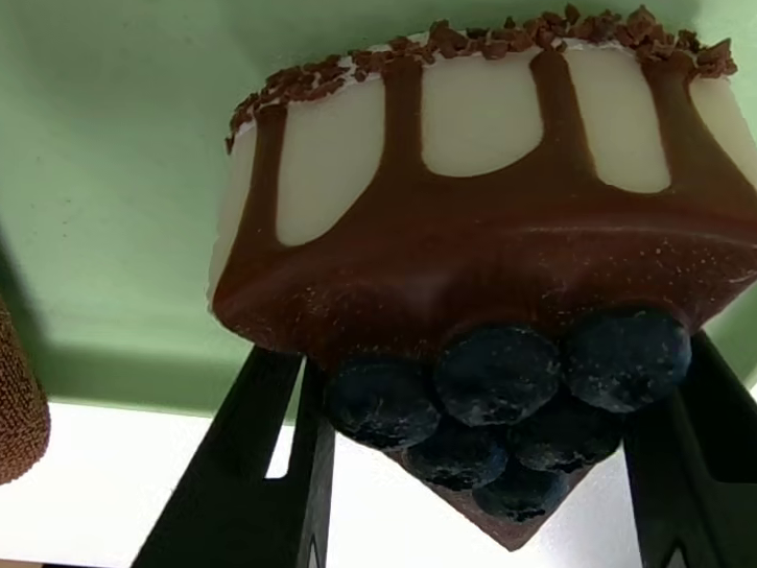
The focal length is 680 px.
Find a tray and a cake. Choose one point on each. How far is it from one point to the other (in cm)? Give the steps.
Tray: pixel (83, 36), depth ≈ 11.1 cm
Cake: pixel (504, 216), depth ≈ 8.6 cm
Difference in the image plane ≈ 7.3 cm
Depth difference = 11.1 - 8.6 = 2.5 cm
Total distance = √(difference in the image plane² + depth difference²) = √(7.3² + 2.5²) = 7.7 cm
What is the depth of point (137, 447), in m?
0.20
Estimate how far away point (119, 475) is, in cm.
21.0
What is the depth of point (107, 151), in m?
0.13
